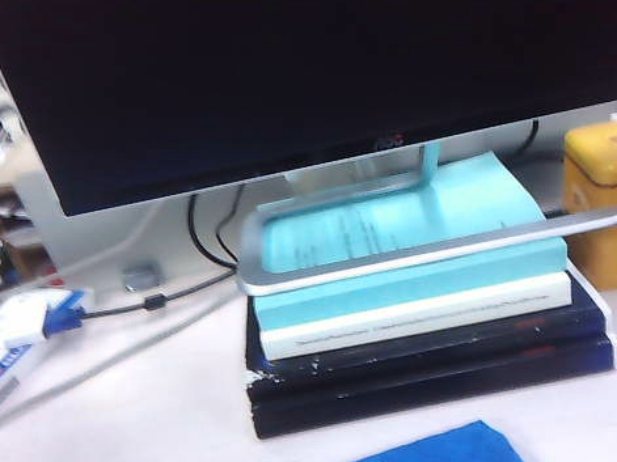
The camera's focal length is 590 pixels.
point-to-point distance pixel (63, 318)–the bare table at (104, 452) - 7.2 inches
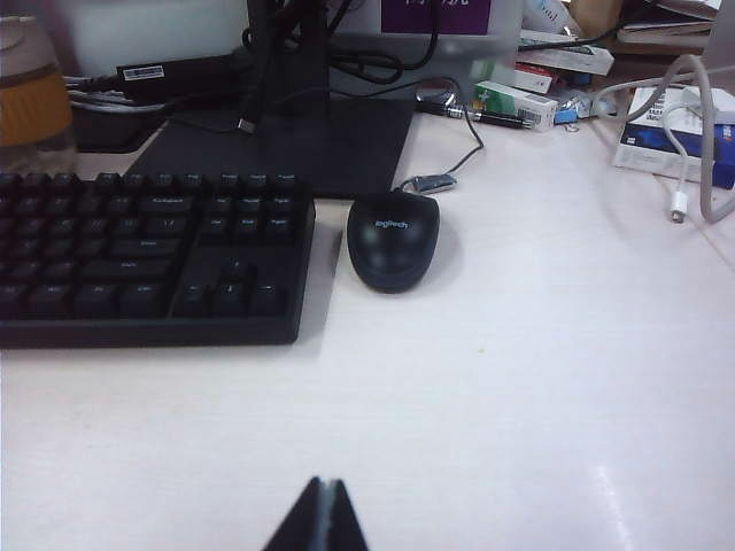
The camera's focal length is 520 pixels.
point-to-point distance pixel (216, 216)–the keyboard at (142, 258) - 2.1 inches
